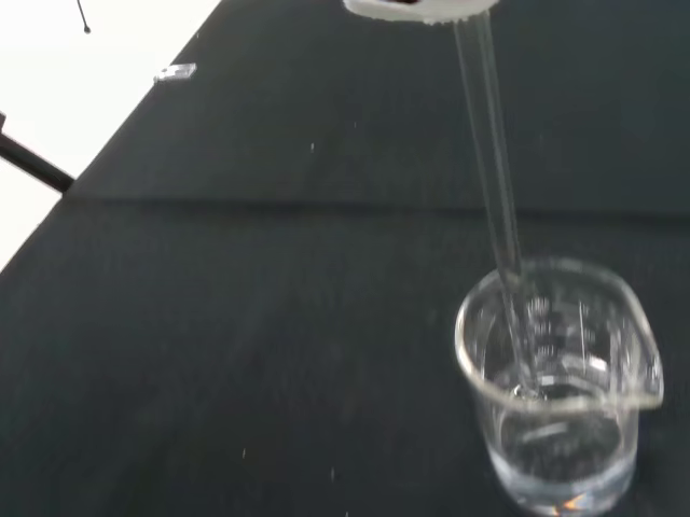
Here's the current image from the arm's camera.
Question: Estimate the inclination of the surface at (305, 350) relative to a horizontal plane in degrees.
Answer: 0

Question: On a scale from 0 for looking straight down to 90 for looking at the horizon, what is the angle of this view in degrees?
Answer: 45

